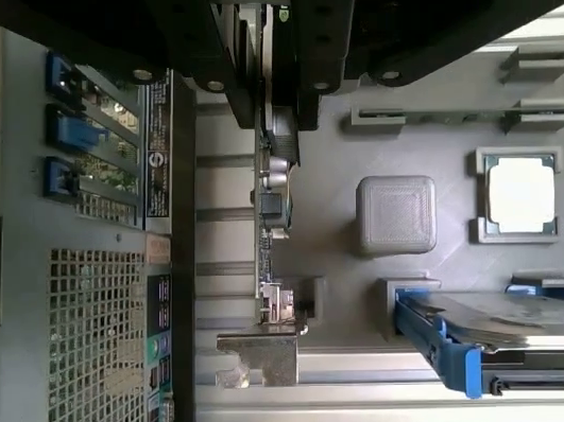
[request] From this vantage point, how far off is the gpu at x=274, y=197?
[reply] about 14.4 centimeters
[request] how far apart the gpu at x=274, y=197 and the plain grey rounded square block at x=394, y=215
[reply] about 4.5 centimeters
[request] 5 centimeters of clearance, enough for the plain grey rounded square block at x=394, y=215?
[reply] yes
